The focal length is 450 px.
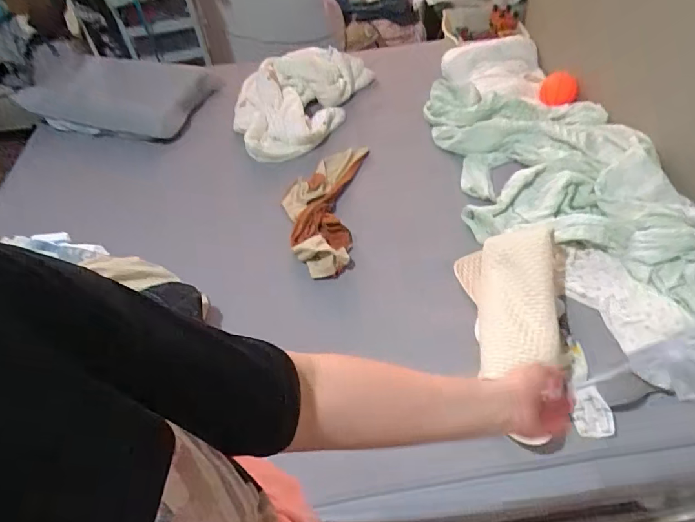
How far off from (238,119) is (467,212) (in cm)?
91.7

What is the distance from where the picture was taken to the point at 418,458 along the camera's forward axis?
885mm

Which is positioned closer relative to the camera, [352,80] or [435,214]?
[435,214]

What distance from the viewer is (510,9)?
198.8 cm

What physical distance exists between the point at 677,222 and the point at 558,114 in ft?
1.867

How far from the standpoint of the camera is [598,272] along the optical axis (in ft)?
3.292

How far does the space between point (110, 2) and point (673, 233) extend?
2601 mm

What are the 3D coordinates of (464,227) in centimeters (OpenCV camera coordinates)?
(32.8, -9.6, 127.2)

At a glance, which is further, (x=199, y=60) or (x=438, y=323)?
(x=199, y=60)

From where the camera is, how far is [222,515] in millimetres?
285

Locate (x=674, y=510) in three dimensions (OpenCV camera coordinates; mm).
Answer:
(715, 545, 989)

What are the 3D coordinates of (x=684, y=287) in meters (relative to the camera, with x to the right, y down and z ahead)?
(0.693, 0.054, 0.927)

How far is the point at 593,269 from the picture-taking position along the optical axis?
3.328ft

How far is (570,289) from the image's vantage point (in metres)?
1.004

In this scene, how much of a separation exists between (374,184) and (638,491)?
100.2 cm

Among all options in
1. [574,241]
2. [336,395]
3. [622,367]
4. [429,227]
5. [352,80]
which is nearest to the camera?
[336,395]

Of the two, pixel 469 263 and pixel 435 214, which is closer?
pixel 469 263

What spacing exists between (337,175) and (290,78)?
432mm

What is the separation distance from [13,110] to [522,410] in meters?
2.011

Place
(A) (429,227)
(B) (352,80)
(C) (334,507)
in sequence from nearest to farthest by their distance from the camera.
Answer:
(C) (334,507), (A) (429,227), (B) (352,80)

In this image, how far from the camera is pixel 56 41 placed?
2.027 meters

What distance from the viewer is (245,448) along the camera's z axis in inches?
15.33

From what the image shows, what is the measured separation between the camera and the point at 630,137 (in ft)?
3.891
